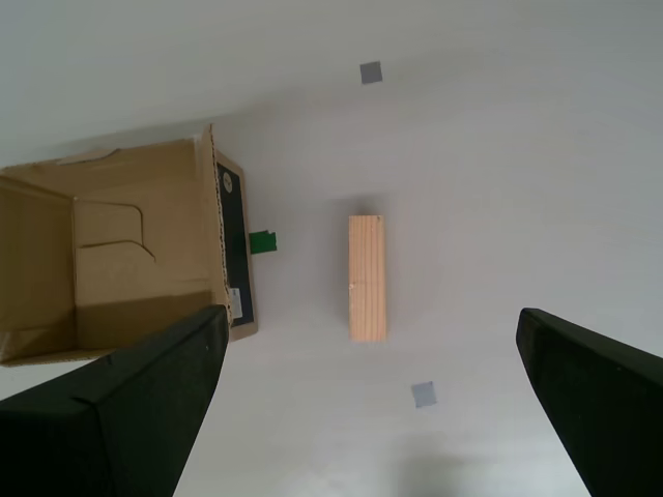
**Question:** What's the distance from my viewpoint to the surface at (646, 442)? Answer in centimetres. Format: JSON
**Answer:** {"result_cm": 7}

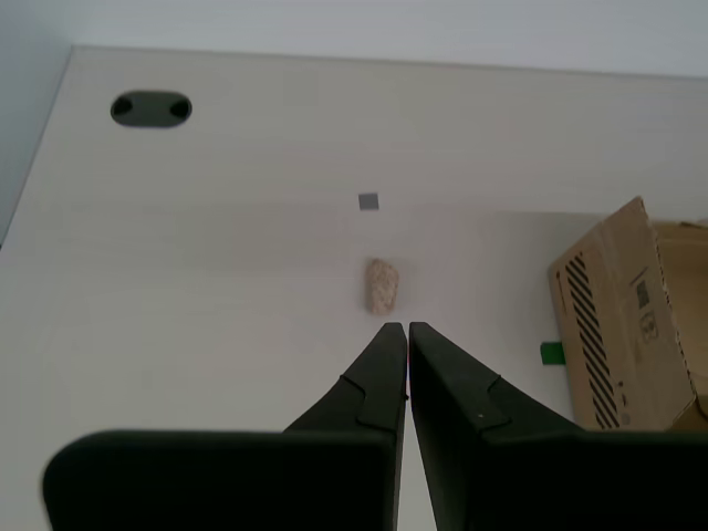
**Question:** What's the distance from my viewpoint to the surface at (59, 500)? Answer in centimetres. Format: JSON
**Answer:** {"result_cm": 4}

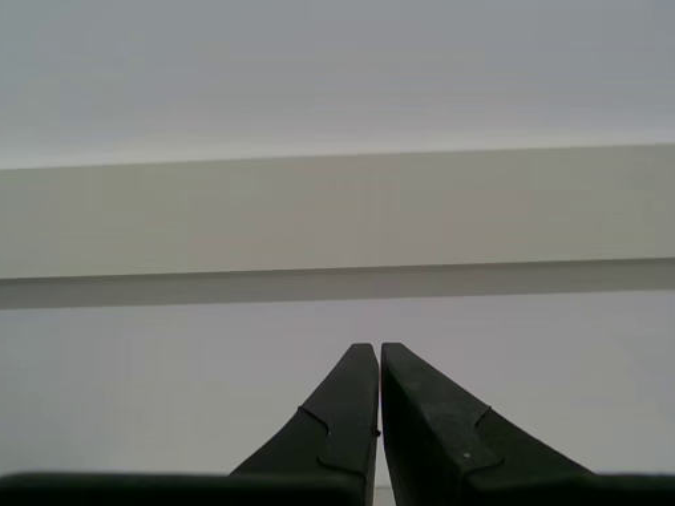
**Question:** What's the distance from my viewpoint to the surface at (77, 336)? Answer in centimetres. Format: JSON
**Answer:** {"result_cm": 55}

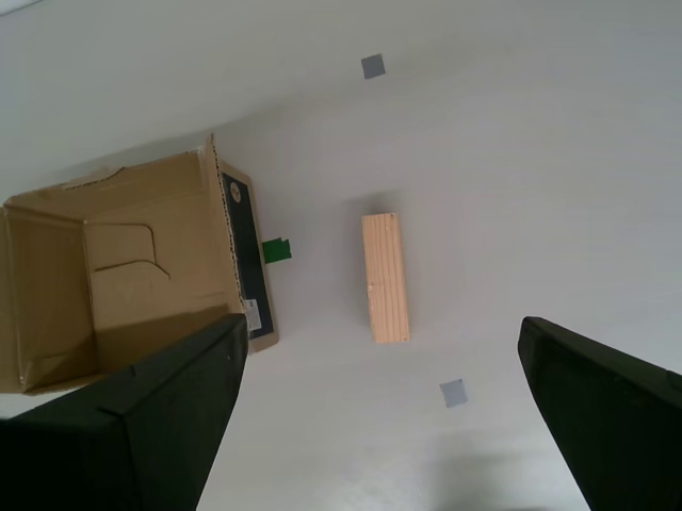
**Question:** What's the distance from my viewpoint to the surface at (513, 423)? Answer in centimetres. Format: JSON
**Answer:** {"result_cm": 43}

